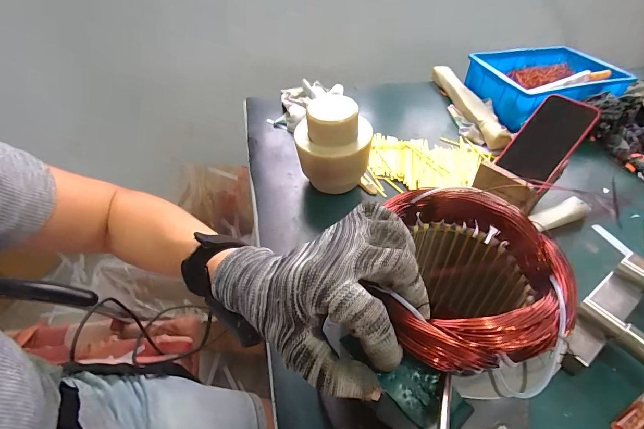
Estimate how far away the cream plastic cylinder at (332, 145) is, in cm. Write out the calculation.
Edge pixels: (333, 94), (333, 194)
Physical size across the view: about 14.7 cm
Size in pixels = 194 - 94 = 100 px
Focal length: about 340 px
Depth = focal length * physical size / size in pixels = 340 * 14.7 / 100 = 50.0 cm
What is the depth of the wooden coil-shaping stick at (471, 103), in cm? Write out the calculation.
Edge pixels: (438, 65), (505, 147)
Physical size across the view: about 22.6 cm
Size in pixels = sqrt((505 - 438)^2 + (147 - 65)^2) = 106 px
Depth = focal length * physical size / size in pixels = 340 * 22.6 / 106 = 72.5 cm
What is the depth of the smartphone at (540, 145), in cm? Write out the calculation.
Edge pixels: (577, 101), (521, 178)
Physical size across the view: about 15.6 cm
Size in pixels = sqrt((577 - 521)^2 + (178 - 101)^2) = 95 px
Depth = focal length * physical size / size in pixels = 340 * 15.6 / 95 = 55.8 cm
